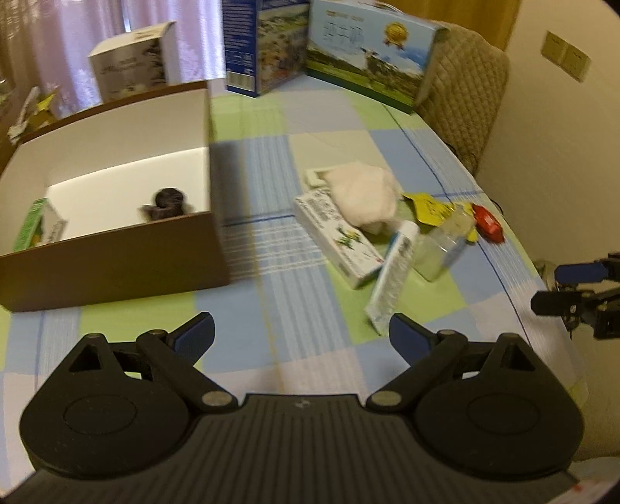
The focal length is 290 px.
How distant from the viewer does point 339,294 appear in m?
0.302

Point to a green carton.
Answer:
(33, 225)

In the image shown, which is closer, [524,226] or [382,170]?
[382,170]

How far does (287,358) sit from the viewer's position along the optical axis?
258 millimetres

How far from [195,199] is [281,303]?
0.605ft

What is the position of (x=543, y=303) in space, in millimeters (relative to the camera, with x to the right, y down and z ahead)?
(173, 41, 152)

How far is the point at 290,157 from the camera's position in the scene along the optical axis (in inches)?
16.78

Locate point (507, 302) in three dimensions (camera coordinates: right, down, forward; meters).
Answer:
(0.263, 0.073, 0.301)

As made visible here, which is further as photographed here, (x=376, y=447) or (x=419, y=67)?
(x=419, y=67)

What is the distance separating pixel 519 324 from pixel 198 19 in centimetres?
162.6

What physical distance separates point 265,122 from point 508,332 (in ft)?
1.641

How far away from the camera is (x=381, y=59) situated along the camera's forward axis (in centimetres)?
48.5

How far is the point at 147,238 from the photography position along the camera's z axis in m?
0.203

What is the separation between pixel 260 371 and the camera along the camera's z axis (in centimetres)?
24.8

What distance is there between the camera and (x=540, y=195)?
2.197 ft

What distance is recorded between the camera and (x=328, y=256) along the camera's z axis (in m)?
0.326

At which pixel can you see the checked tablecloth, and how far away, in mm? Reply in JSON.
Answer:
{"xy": [271, 271], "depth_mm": 313}

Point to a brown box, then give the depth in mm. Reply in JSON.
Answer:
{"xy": [116, 264], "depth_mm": 218}

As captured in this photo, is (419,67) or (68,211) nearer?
(68,211)

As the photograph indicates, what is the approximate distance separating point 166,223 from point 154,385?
160 millimetres
